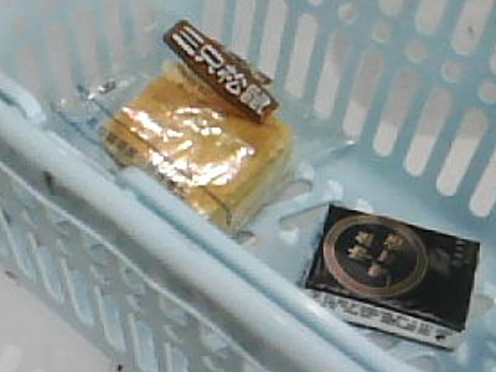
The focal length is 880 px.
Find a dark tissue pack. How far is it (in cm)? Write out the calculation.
Position in the image: (392, 275)
Opposite edges: (315, 255), (470, 297)
Size in pixels = √((470 − 315)² + (297 − 255)²) = 161 px
True size ≈ 7.1 cm
Distance from the camera = focal length × true size / size in pixels = 880 × 7.1 / 161 = 38.8 cm
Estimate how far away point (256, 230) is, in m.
0.452
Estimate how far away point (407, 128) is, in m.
0.428
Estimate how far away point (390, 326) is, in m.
0.409
